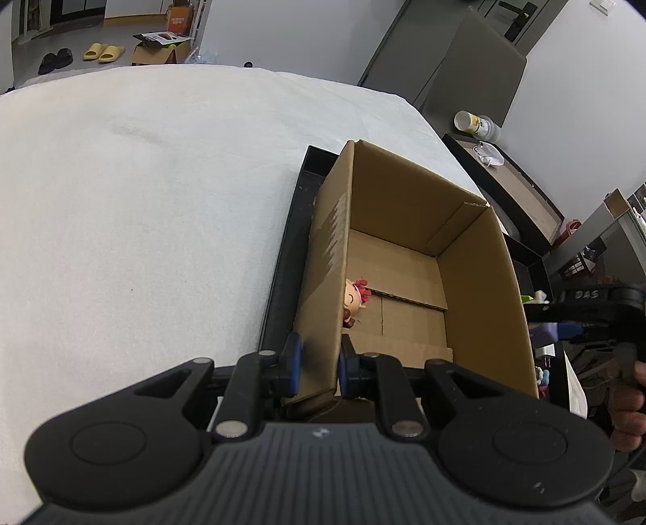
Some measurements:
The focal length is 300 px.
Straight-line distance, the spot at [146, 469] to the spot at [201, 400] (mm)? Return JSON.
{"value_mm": 32}

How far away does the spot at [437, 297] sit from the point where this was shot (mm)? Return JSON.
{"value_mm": 268}

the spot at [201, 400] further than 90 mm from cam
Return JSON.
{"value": false}

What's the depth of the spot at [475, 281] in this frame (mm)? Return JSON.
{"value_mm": 237}

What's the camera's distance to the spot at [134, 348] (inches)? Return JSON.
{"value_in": 6.5}

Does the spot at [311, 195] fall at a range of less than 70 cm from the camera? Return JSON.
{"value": true}

